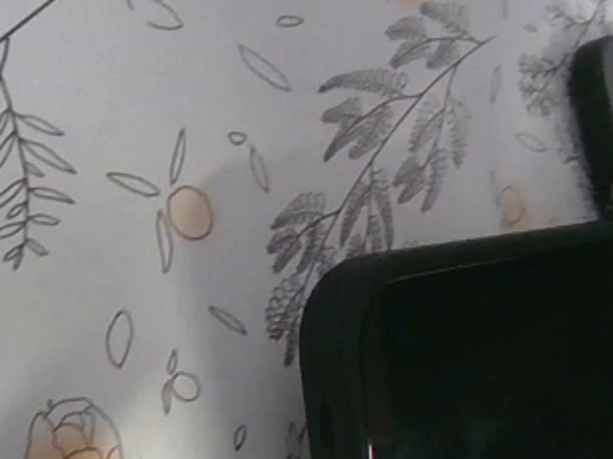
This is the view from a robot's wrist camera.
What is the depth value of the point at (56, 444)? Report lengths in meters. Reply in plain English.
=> From the viewpoint of this photo, the point at (56, 444) is 0.115 m away.
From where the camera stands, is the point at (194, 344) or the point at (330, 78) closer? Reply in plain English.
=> Of the point at (194, 344) and the point at (330, 78), the shallower in depth is the point at (194, 344).
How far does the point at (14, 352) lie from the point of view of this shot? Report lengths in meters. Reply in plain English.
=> Looking through the camera, the point at (14, 352) is about 0.114 m away.
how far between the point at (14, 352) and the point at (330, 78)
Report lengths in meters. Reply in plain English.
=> Going straight from the point at (14, 352) to the point at (330, 78) covers 0.088 m.
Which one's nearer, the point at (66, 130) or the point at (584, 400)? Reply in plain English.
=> Of the point at (66, 130) and the point at (584, 400), the camera is closer to the point at (66, 130).
